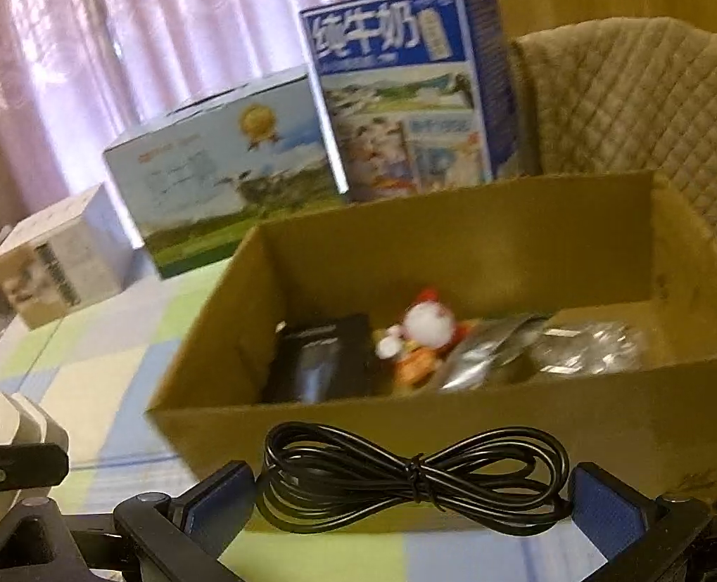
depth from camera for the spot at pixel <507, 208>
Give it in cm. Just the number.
39.5
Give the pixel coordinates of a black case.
<321, 358>
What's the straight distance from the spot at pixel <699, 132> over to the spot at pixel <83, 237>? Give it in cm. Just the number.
88.1
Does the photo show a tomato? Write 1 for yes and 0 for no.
0
